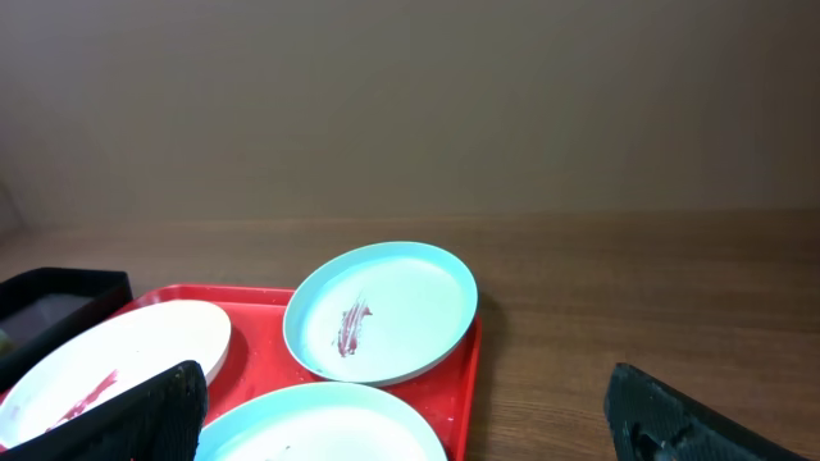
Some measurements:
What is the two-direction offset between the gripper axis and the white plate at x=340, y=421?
1.9 inches to the left; 7.0 inches down
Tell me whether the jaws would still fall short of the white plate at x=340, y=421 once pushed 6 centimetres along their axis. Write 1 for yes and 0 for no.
1
